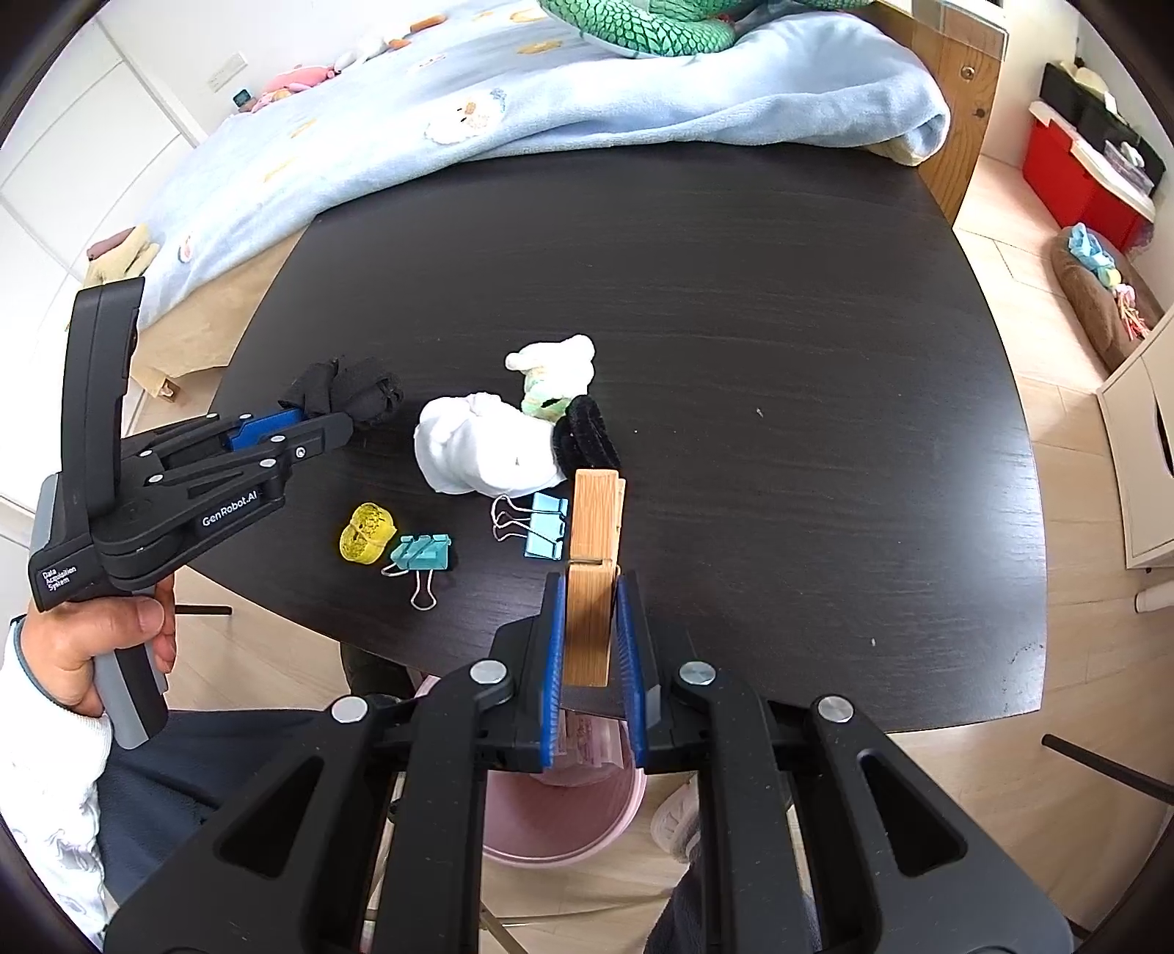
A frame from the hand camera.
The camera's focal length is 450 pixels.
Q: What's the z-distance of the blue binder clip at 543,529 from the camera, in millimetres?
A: 181
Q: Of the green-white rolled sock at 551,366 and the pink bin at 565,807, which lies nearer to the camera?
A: green-white rolled sock
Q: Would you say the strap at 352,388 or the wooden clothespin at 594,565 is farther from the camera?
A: strap
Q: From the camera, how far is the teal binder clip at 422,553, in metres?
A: 0.191
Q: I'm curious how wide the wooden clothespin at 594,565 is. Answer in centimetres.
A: 1.3
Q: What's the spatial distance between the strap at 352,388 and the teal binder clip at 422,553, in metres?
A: 0.091
